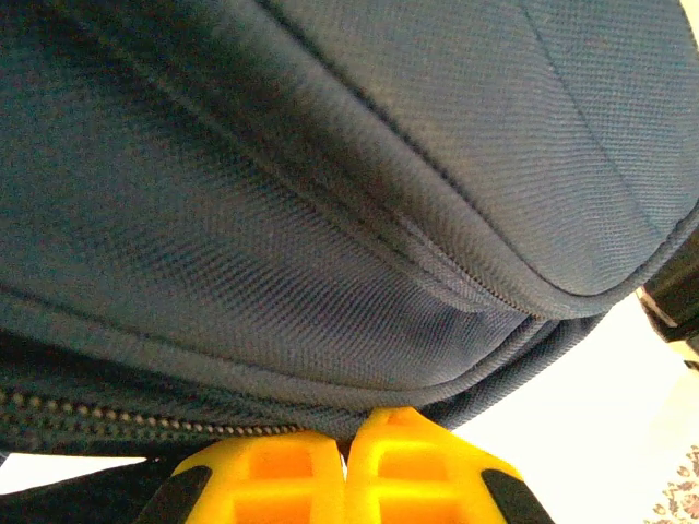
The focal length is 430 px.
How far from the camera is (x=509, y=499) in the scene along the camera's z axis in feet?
0.18

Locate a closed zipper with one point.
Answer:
[99, 413]

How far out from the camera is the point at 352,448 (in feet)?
0.23

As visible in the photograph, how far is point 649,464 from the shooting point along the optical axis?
1.915 ft

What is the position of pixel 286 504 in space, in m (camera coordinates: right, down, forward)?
(-0.008, 0.033, 0.058)

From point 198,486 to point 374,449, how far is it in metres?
0.03

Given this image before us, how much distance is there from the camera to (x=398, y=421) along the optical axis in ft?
0.26

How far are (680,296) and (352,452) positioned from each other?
16.2 centimetres

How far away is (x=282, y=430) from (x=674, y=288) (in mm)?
166

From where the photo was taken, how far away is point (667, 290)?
0.17 meters

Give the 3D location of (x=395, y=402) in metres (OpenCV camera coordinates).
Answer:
(0.011, 0.027, 0.086)

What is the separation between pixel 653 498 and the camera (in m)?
0.57

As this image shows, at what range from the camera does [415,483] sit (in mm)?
60

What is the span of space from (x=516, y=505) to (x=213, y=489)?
40 mm

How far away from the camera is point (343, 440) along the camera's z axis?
0.241 ft
